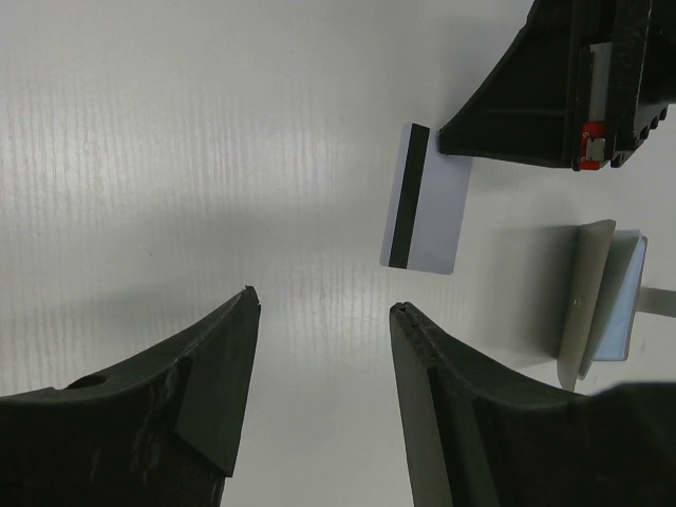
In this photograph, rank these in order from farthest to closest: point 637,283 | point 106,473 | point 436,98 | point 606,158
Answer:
point 637,283
point 436,98
point 606,158
point 106,473

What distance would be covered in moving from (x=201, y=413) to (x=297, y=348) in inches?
5.34

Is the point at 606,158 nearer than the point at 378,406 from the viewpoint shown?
Yes

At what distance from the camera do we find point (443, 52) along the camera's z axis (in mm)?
245

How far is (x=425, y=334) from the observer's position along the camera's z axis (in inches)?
4.23

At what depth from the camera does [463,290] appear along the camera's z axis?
0.27 metres

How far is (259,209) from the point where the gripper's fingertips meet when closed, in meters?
0.09

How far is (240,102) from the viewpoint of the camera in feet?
0.67

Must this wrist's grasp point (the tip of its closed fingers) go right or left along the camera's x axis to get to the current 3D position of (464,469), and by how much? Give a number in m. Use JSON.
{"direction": "right", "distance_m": 0.026}

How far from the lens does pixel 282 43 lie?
208 mm

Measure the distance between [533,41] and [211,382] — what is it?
7.62 inches

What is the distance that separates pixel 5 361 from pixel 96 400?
0.16m

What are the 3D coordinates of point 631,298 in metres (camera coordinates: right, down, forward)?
(0.229, 0.031, 0.323)

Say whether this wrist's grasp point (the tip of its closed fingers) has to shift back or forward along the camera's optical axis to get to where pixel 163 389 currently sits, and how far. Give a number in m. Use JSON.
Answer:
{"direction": "back", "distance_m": 0.073}

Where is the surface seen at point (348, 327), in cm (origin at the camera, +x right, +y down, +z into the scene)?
(0.4, 4.0, 24.1)

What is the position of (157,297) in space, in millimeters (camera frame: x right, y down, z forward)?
(-88, 19, 199)

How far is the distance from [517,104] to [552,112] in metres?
0.02

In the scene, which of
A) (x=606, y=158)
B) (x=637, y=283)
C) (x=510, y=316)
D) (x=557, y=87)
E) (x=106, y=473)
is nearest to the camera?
(x=106, y=473)

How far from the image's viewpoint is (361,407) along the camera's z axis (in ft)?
0.83

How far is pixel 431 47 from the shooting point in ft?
0.79

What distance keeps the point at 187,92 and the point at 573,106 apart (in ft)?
0.56

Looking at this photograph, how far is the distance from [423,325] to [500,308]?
0.19 meters

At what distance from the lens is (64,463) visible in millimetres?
54

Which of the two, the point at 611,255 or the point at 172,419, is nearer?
the point at 172,419

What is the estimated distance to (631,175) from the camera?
32.5 cm

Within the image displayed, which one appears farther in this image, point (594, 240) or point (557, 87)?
point (594, 240)

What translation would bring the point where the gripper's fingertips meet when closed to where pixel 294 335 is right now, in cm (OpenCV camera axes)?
(-1.9, 2.4, 8.0)
